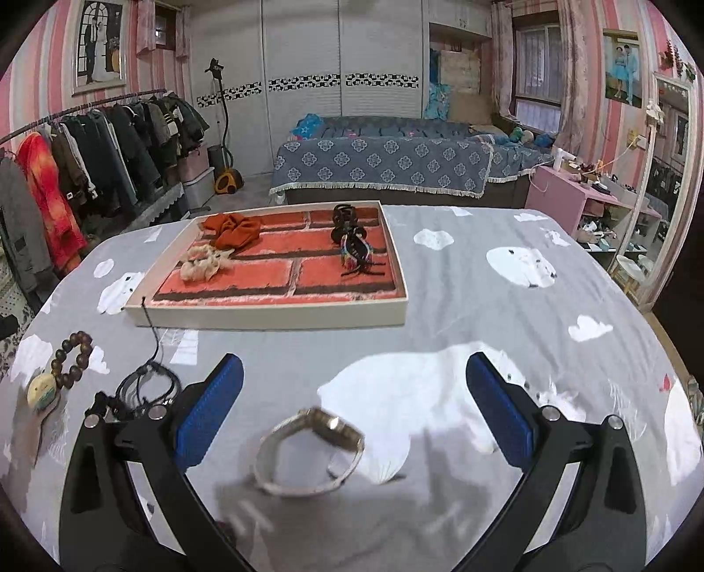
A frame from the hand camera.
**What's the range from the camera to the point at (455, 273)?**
I'd say 320 millimeters.

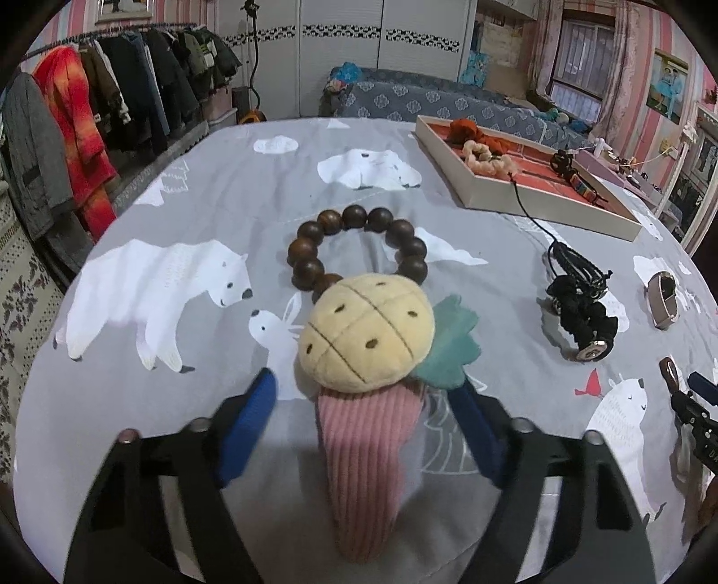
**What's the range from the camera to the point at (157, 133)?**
I'd say 1007 millimeters.

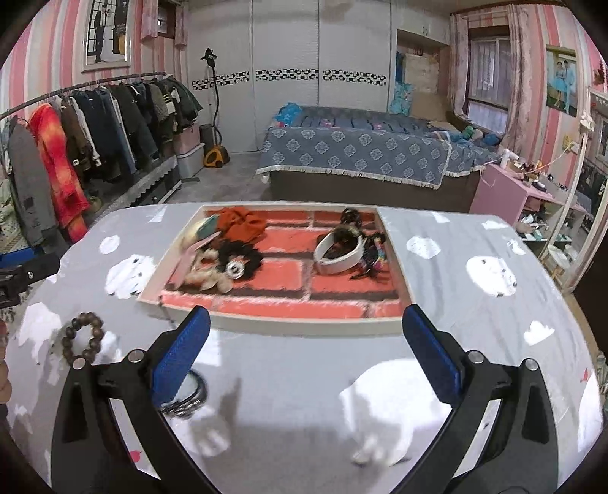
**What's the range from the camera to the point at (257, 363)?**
I'd say 219 millimeters.

